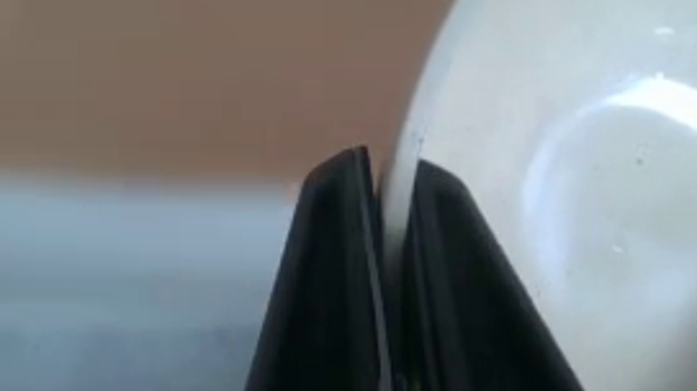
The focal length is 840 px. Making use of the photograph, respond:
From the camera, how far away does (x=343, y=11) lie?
0.754ft

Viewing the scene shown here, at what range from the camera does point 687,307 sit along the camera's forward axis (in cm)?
18.5

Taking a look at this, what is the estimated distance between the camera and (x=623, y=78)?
0.174 m

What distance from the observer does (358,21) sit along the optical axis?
0.231 metres

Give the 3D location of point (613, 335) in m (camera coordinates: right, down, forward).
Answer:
(0.057, 0.030, 0.180)

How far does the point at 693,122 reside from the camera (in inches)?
7.08

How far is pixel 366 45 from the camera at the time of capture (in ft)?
0.769

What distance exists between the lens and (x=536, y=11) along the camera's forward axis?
6.00 inches

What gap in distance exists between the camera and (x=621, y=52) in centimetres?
17.0

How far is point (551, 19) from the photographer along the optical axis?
15.6 centimetres
